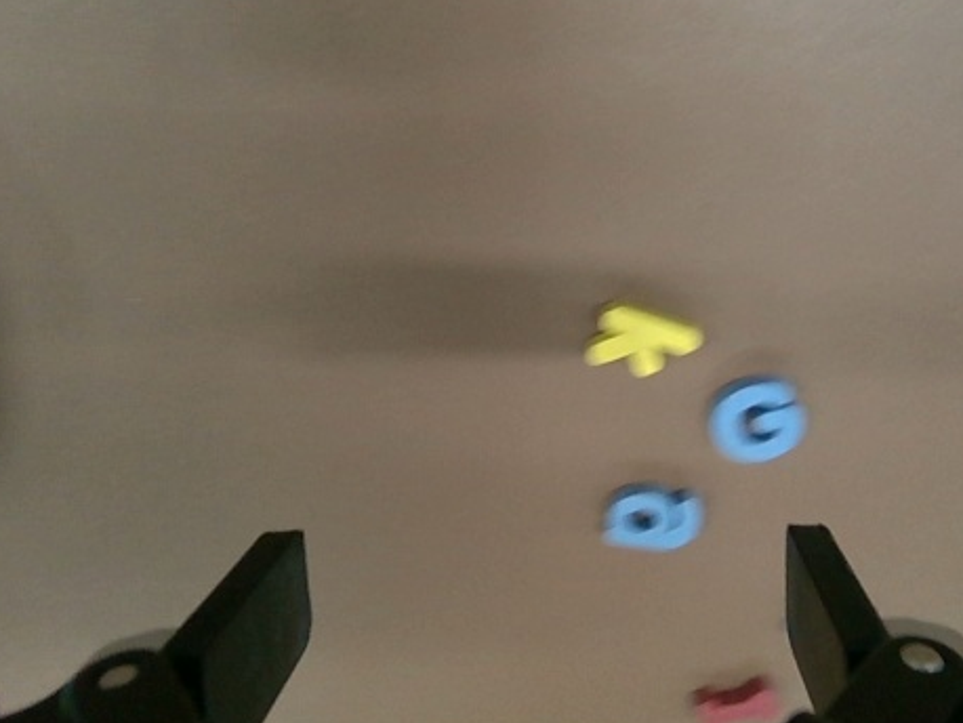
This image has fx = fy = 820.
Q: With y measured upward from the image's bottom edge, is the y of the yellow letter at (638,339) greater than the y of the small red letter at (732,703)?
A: Yes.
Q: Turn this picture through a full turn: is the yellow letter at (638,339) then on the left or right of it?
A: Right.
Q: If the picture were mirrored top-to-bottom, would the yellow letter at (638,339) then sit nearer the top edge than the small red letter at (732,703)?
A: No.
